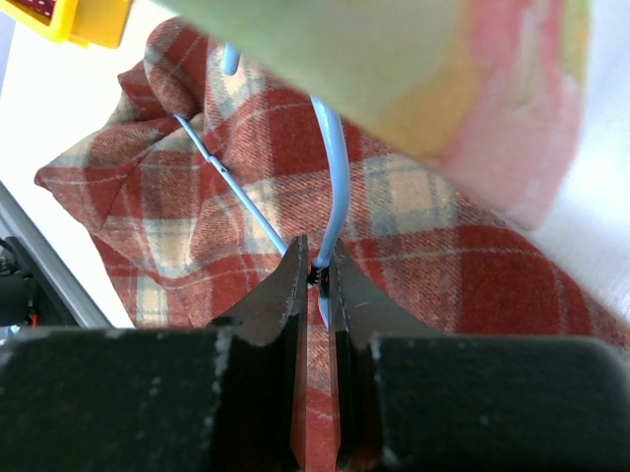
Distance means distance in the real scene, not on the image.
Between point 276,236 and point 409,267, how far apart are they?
89 mm

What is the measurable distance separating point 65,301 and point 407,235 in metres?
0.43

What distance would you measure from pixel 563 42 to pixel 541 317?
20.9 centimetres

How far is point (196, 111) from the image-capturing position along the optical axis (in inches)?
12.96

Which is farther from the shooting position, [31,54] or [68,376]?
[31,54]

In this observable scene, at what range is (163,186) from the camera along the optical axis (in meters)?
0.31

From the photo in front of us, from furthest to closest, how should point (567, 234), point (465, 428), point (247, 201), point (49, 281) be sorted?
point (49, 281), point (247, 201), point (567, 234), point (465, 428)

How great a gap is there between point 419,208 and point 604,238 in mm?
95

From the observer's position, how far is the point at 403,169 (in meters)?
0.24

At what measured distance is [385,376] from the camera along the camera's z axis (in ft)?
0.13

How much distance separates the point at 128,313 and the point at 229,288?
0.570 feet

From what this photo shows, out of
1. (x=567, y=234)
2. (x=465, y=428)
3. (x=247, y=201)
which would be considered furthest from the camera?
(x=247, y=201)

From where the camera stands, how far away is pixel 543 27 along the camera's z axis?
27.2 cm

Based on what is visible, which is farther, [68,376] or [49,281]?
[49,281]

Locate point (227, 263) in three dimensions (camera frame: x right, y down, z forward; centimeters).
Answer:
(-6.1, 2.1, 27.3)

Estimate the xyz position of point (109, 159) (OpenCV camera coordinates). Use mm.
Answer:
(-172, -63, 322)

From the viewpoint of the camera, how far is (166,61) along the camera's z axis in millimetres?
306

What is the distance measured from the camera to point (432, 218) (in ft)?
0.75

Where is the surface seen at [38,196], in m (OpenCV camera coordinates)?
(-0.375, -0.051, 0.519)

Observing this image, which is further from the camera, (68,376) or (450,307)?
(450,307)

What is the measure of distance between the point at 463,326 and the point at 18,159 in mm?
649

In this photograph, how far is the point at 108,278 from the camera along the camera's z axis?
1.343ft

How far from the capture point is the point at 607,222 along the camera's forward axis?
184 mm
